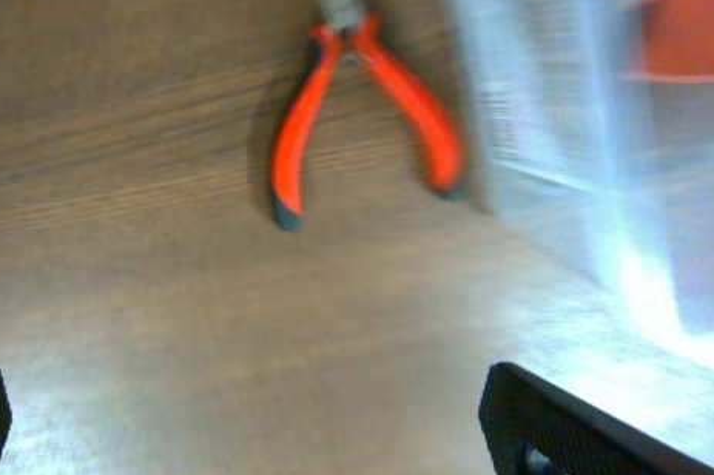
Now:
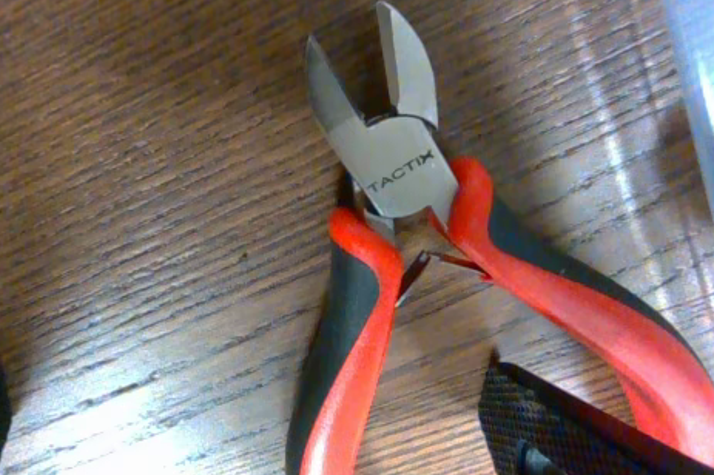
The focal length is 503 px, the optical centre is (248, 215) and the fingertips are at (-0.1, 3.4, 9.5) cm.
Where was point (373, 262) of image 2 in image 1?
[327, 41]
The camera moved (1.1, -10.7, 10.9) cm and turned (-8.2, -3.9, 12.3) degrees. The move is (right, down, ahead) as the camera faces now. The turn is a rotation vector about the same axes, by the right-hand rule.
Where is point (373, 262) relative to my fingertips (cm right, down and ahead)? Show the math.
Match in image 1: (327, 41)
Lens distortion: small
With the camera's turn undone = (327, 41) rotated by (8.2, 3.9, -12.3) degrees = (318, -64)
Shift in y = -64 - 262 = -326 px
Pixels from centre = -64 - 215 = -279 px
Depth = (focal length · move down - pixels from centre · move ahead) / shift = (503 · (-10.7) - (-279) · 10.9) / (-326) = (-5382.1 - (-3041.1)) / (-326) = -2341 / (-326) = 7.2 cm
Right of the camera = (x - centre x) · depth / focal length = (373 - 248) · 7.2 / 503 = 1.8 cm
Down from the camera = (y - centre y) · depth / focal length = (262 - 215) · 7.2 / 503 = 0.7 cm
From the fingertips = (right, down, depth) - fingertips = (1.8, 0.7, 7.2) - (-0.1, 3.4, 9.5) = (1.9, -2.7, -2.3) cm
Is that point where the fingertips would close? no
